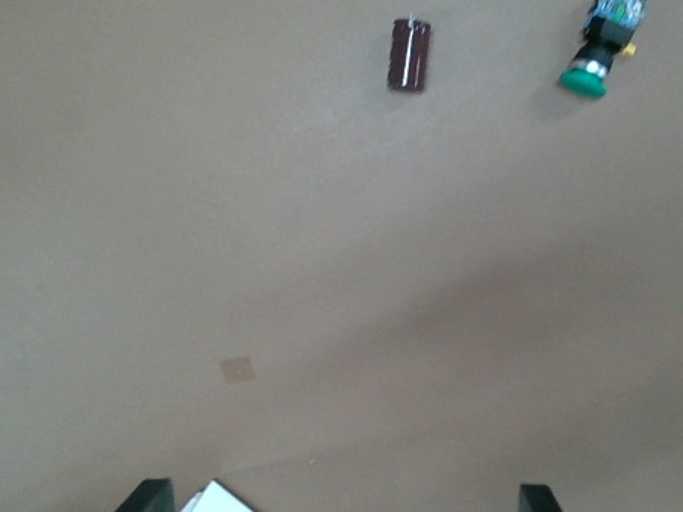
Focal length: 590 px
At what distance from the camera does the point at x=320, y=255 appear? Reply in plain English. About 0.527 metres.
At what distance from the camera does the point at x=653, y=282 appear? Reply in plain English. About 0.490 metres.
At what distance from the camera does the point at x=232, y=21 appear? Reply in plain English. About 0.500 metres.
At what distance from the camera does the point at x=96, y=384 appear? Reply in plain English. About 0.582 metres.
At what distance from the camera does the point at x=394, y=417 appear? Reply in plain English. About 0.547 metres.
